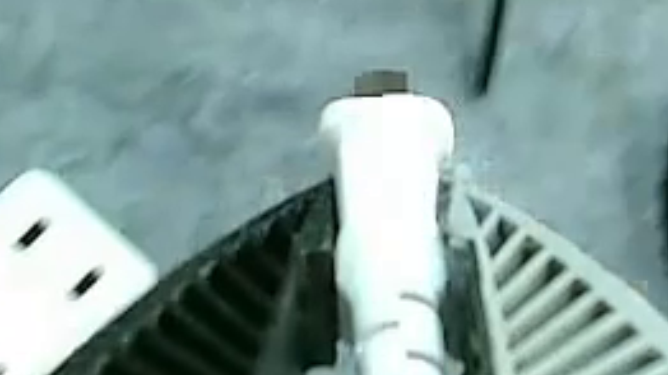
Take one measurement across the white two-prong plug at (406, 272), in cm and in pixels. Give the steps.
True span: about 1.1 cm
Edge pixels: (338, 280), (445, 268)
Span in pixels = sqrt((445 - 338)^2 + (280 - 268)^2) = 108 px
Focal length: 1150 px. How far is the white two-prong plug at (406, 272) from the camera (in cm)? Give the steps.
Depth = focal length * true span / span in pixels = 1150 * 1.1 / 108 = 11.7 cm
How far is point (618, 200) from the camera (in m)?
0.264
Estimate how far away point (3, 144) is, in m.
0.208
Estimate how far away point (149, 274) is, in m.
0.195
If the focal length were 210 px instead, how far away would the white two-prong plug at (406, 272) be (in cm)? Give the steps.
Depth = focal length * true span / span in pixels = 210 * 1.1 / 108 = 2.1 cm
